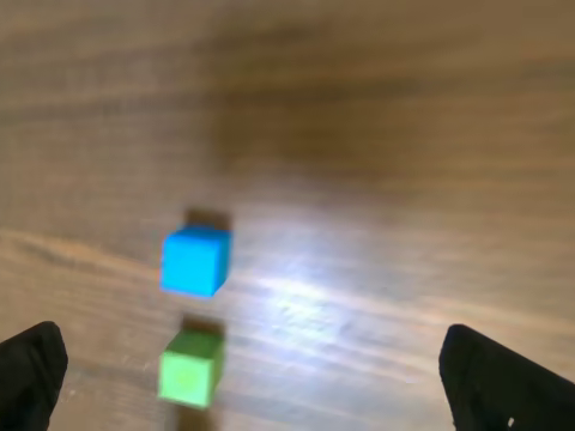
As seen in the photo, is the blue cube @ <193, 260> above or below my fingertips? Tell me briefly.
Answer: In the photo, the blue cube @ <193, 260> is above the fingertips.
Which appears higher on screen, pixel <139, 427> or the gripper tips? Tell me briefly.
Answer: The gripper tips are higher in the image.
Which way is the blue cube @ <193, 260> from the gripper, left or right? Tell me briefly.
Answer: From what I can see, left.
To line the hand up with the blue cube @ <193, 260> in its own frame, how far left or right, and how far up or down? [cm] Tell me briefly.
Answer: You'd move 2.9 centimetres left and 3.1 centimetres down.
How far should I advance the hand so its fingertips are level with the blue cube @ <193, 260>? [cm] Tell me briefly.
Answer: Approx. 8.0 centimetres.
